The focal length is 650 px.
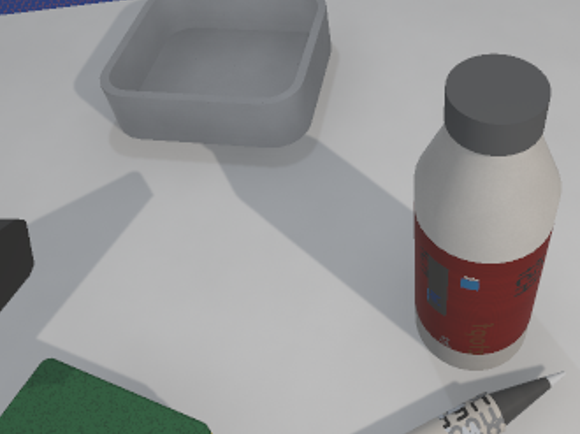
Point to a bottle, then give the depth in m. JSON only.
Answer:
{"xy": [484, 213], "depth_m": 0.193}

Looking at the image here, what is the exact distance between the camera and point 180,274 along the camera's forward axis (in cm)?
32.2

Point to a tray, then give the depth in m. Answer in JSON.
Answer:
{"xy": [220, 60], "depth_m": 0.409}

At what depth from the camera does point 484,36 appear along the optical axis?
394 millimetres

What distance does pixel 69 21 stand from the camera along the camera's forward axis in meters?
0.461

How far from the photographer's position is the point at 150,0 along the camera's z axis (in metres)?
0.406

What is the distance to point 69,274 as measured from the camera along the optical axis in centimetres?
33.1

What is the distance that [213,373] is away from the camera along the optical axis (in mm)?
290

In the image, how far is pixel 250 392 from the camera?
282 mm

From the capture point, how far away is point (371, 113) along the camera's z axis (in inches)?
14.44
